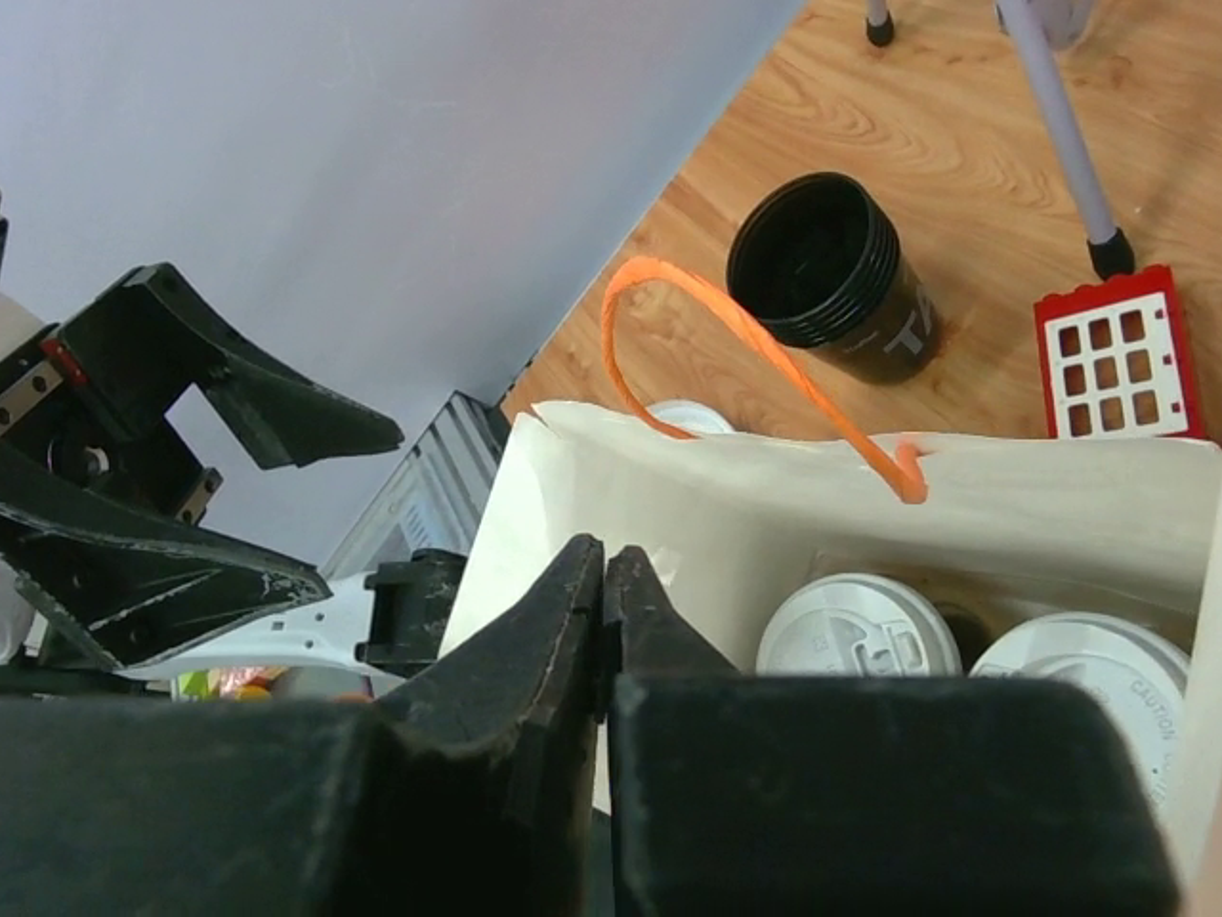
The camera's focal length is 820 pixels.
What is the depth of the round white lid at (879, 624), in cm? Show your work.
Real span ~ 7.4 cm
Edges: (770, 624), (944, 624)
Span in pixels = 944 - 770 = 174 px
Distance = focal length * real span / span in pixels = 820 * 7.4 / 174 = 34.9 cm
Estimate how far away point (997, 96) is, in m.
0.527
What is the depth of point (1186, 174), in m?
0.434
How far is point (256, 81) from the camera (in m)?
0.597
